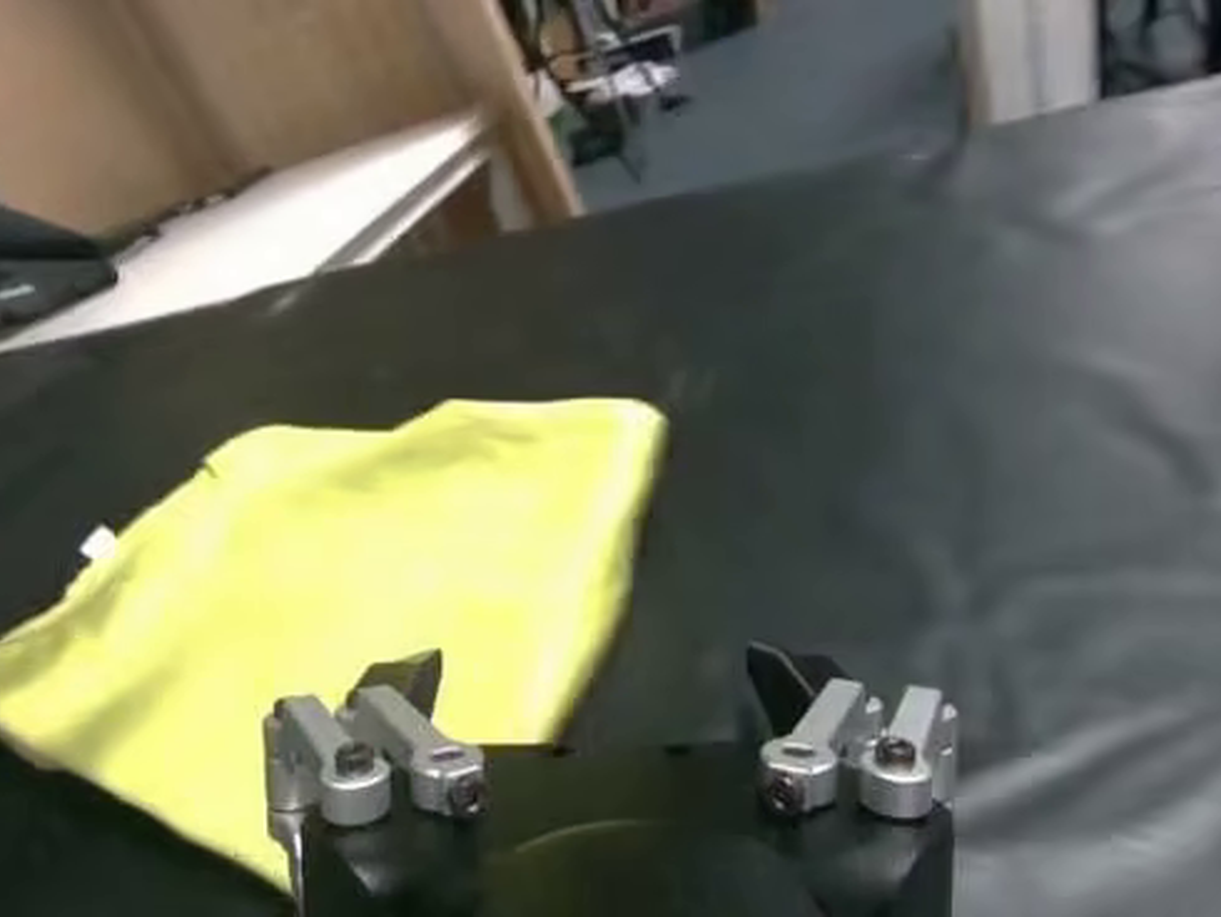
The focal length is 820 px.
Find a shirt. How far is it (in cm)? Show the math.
Pixel: (382, 561)
Endpoints: (37, 763), (661, 457)
Span in the image = √((661 - 37)² + (763 - 457)²) = 695 px
Actual span ≈ 26.9 cm
Depth = focal length · actual span / span in the image = 820 · 26.9 / 695 = 31.7 cm
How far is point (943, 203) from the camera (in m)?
0.421
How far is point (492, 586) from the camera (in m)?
0.291
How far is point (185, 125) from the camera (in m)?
2.072
